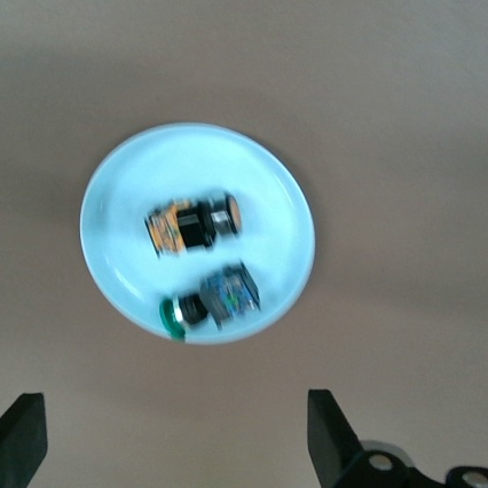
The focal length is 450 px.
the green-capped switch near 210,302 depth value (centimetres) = 35.6
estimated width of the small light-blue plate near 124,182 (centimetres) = 18.5
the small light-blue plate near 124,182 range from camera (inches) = 14.0
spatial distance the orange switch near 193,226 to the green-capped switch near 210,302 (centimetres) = 6.7
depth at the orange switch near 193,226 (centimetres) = 33.2
